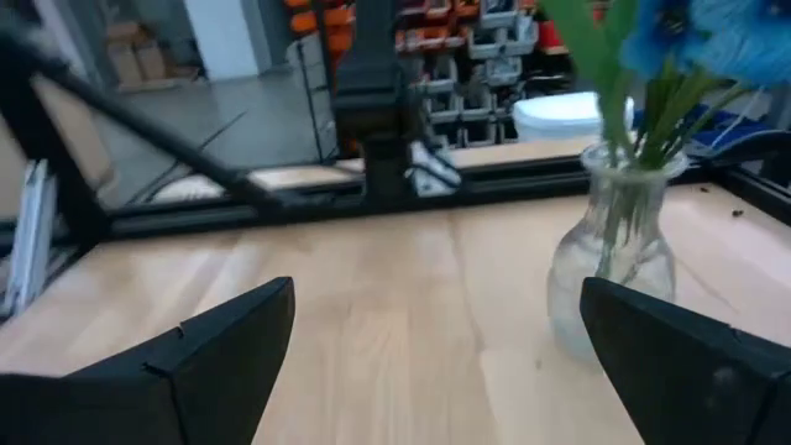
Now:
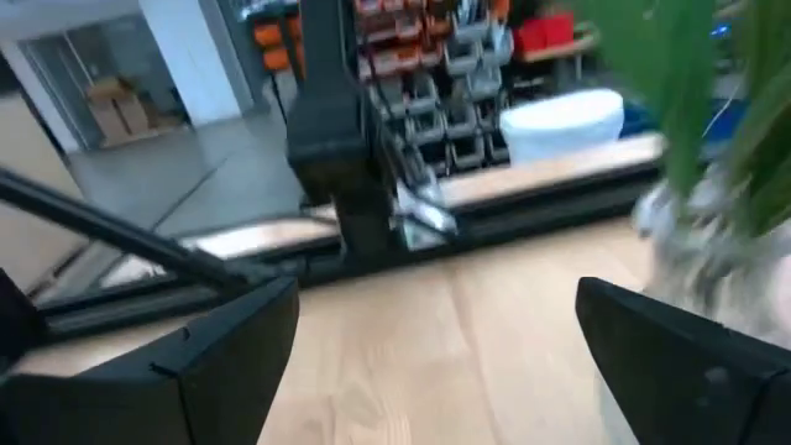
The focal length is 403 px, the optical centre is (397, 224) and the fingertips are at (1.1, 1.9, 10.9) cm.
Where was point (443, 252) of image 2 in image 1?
[446, 203]
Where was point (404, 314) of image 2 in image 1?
[409, 248]
